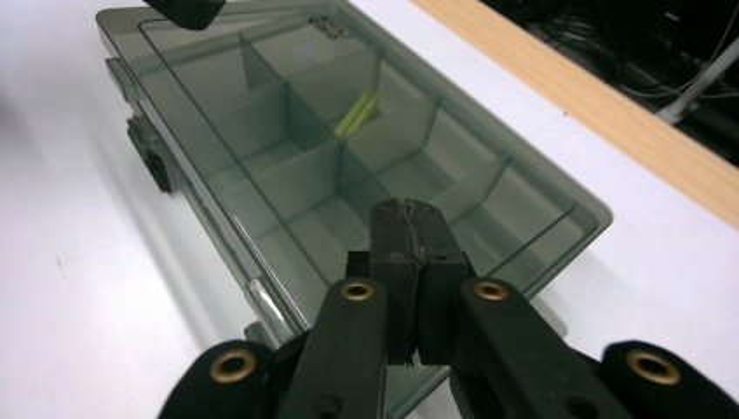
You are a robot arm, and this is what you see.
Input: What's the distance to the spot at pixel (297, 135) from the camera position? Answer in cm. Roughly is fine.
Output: 21
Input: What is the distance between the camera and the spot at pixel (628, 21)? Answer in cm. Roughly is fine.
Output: 138
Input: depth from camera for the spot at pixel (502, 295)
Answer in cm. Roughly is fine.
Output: 7
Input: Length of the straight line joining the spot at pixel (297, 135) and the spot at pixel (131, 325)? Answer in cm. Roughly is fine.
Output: 12
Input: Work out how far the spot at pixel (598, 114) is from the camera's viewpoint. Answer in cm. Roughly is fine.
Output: 31
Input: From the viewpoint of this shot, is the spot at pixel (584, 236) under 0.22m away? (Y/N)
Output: Y
